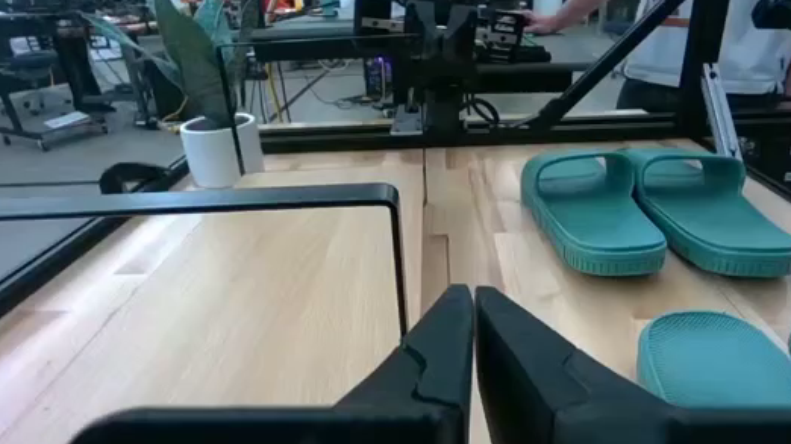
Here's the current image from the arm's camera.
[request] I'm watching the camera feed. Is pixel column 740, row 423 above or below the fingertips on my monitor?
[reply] below
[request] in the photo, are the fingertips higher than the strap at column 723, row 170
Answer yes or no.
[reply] no
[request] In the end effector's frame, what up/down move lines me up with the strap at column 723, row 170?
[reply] down by 4.7cm
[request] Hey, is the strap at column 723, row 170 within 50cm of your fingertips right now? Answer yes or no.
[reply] yes
